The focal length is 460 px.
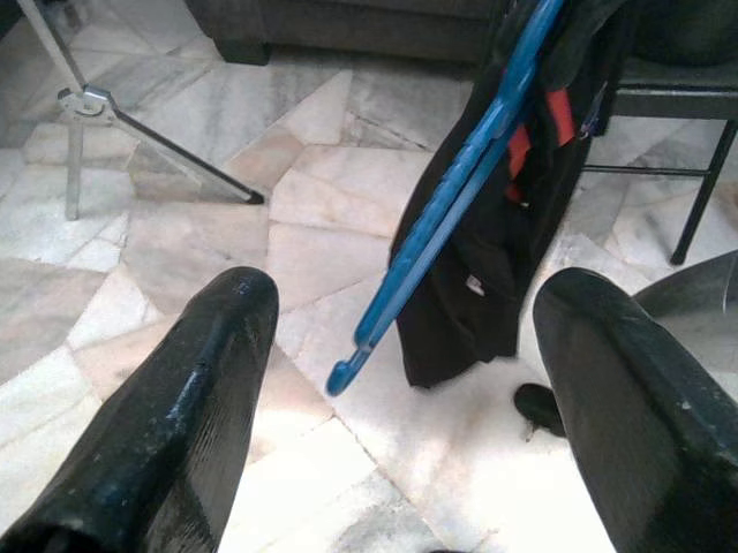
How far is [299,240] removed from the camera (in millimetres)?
951

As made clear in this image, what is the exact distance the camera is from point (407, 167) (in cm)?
103.9

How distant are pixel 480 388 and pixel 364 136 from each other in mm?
632

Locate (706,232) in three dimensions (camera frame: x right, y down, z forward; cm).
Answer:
(69.0, -9.9, 93.6)

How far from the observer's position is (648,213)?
95.6 centimetres

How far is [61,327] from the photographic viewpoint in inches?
34.15

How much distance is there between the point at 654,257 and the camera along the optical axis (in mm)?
911

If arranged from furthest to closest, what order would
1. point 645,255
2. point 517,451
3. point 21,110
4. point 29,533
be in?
1. point 21,110
2. point 645,255
3. point 517,451
4. point 29,533

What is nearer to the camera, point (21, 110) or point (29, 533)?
point (29, 533)

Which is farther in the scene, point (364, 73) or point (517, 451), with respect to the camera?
point (364, 73)

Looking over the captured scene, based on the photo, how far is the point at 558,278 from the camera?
0.096 m

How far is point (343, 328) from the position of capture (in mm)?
857

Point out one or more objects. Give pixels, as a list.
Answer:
- blue hanger [451,207]

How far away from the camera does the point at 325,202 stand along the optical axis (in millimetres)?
994

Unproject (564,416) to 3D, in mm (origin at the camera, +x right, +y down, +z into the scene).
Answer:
(39, 27, 92)

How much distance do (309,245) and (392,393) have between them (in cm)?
34.2

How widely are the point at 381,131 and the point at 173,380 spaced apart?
109.2 cm

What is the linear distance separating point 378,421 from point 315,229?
408 millimetres
